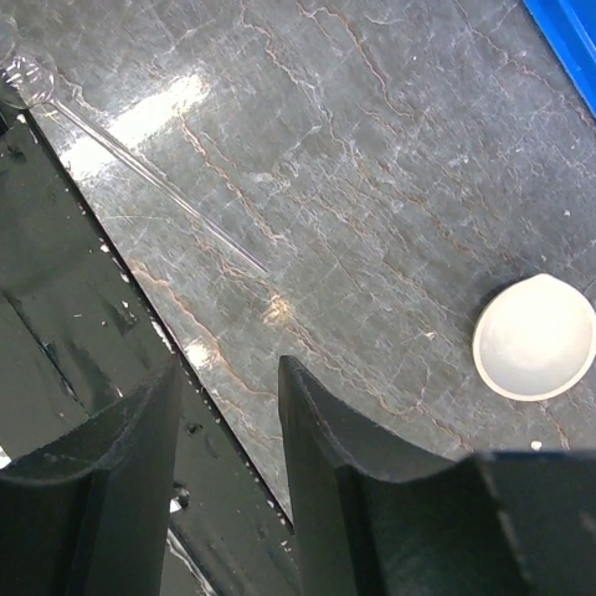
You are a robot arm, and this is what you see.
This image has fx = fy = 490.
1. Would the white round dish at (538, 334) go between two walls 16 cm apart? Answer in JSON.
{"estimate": true}
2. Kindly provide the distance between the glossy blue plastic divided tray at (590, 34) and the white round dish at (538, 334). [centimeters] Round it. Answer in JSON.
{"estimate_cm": 14}
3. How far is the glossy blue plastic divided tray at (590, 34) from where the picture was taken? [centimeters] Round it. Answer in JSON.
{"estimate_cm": 22}
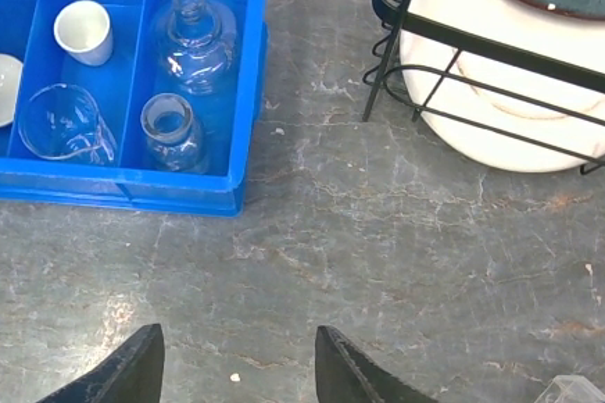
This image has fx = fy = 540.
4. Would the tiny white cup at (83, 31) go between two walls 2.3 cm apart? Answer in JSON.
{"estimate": false}
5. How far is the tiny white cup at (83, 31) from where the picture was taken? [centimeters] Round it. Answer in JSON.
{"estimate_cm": 44}
